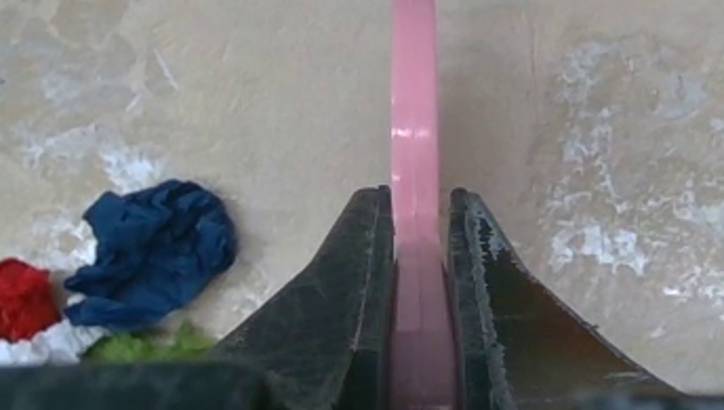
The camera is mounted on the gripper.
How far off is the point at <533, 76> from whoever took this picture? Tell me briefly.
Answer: Roughly 296 mm from the viewpoint.
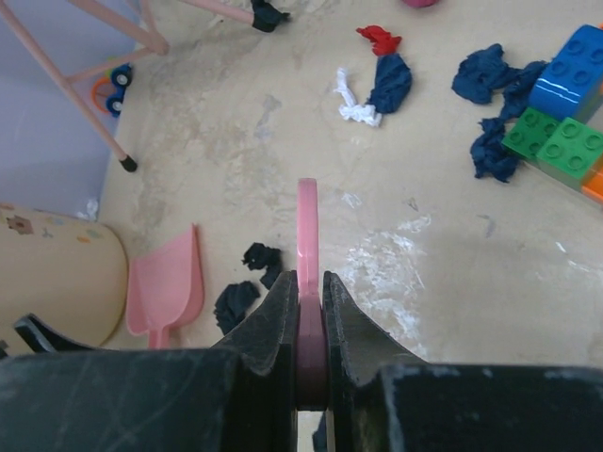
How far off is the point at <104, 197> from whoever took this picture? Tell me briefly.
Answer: Roughly 715 mm from the viewpoint.
